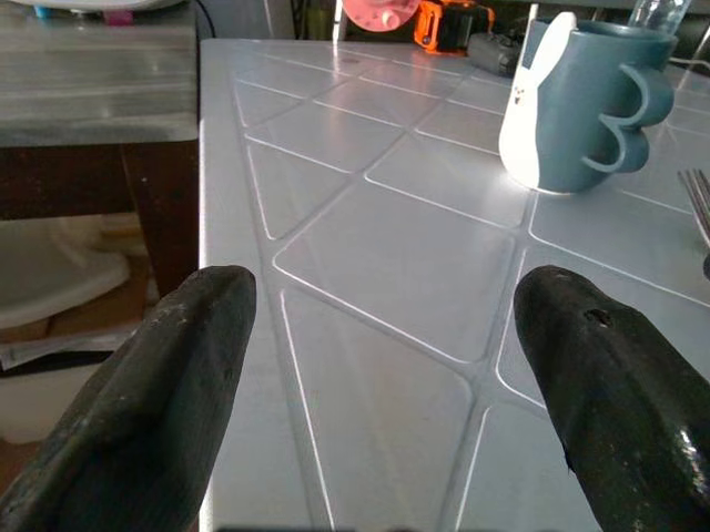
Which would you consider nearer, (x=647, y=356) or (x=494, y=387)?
(x=647, y=356)

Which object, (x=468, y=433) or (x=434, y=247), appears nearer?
(x=468, y=433)

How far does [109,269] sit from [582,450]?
921 mm

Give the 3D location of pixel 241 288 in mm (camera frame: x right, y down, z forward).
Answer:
(-25, 5, 96)

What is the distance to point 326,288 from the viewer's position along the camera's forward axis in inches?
7.69

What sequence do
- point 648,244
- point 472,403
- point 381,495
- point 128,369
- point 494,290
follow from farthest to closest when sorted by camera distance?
point 648,244 > point 494,290 > point 472,403 > point 381,495 > point 128,369

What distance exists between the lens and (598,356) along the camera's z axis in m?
0.070

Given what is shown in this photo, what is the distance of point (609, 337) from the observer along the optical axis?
0.070 m

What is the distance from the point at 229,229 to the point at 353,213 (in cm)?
6.8

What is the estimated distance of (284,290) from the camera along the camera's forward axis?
7.57 inches

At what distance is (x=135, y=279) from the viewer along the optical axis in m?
0.871

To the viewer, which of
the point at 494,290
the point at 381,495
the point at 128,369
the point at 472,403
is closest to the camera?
the point at 128,369

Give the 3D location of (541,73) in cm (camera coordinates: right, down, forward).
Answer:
(10.4, -11.0, 25.6)

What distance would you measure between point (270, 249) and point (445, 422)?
11.7 cm

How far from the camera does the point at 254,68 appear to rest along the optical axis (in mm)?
493

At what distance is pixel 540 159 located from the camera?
273mm

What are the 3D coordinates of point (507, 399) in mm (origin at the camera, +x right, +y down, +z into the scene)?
(50, 45, 152)

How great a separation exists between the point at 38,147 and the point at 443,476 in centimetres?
36.7

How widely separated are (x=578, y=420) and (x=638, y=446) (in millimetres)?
14

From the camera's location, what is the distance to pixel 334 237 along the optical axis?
230mm

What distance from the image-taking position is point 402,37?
665 mm

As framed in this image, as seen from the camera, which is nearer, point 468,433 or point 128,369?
point 128,369

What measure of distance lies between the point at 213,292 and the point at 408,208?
0.621 feet
